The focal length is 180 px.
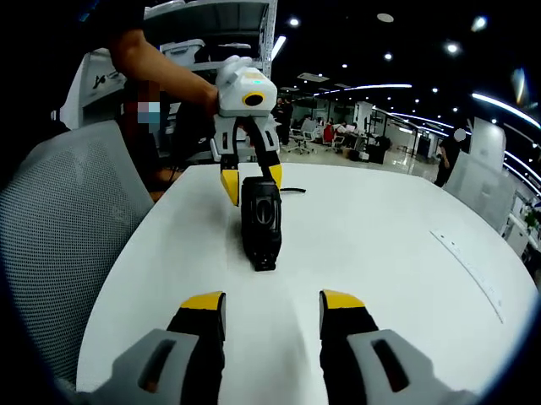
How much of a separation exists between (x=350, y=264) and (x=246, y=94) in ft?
0.818

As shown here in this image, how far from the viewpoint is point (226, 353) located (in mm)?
108

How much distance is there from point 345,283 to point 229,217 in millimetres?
204

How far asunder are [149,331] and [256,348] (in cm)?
10.2

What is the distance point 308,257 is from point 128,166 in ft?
1.185

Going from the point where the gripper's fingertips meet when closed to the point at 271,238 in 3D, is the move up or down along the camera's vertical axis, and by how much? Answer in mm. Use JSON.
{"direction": "up", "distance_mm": 28}

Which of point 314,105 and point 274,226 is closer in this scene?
point 274,226

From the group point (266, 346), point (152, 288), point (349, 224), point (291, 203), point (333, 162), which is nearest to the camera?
point (266, 346)

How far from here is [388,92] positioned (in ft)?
12.453

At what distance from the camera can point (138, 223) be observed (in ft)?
0.894

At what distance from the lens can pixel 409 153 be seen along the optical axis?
4197mm

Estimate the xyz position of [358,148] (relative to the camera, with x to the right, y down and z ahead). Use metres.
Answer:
(2.206, -1.548, 4.111)

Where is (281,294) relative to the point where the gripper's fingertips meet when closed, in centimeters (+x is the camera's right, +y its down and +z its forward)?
(0.3, 2.7, 4.4)

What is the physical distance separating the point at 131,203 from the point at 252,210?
255mm

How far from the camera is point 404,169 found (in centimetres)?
367.2

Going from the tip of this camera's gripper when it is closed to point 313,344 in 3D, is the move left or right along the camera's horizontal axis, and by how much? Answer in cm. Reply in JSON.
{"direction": "right", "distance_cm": 3.0}

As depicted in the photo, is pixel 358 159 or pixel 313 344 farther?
pixel 358 159

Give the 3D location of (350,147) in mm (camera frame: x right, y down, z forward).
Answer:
(2041, -1637, 4289)

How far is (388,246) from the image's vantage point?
0.240 metres

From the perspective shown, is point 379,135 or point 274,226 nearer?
point 274,226

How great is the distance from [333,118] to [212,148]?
234.57 inches

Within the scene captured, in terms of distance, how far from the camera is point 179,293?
154mm

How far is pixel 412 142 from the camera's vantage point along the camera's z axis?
13.359ft

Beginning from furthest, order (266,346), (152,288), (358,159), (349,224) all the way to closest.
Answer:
(358,159) > (349,224) > (152,288) > (266,346)

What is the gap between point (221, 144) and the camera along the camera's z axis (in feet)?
0.731

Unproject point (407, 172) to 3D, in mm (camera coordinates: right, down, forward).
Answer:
(3331, -891, 3485)

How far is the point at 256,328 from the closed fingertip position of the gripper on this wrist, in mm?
50
